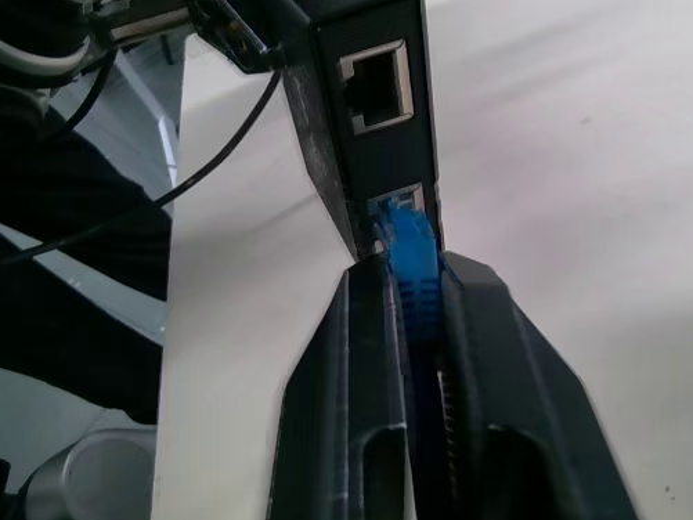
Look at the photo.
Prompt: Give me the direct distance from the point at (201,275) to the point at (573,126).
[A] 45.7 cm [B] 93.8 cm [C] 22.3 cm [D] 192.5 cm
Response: [C]

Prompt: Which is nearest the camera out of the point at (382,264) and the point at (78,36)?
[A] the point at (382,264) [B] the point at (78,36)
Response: [A]

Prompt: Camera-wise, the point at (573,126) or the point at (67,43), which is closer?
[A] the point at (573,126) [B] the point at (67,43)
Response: [B]

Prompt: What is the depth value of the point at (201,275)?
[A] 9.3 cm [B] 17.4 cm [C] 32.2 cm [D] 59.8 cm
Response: [C]

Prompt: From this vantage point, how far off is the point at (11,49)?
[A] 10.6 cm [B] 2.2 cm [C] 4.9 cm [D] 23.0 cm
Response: [D]

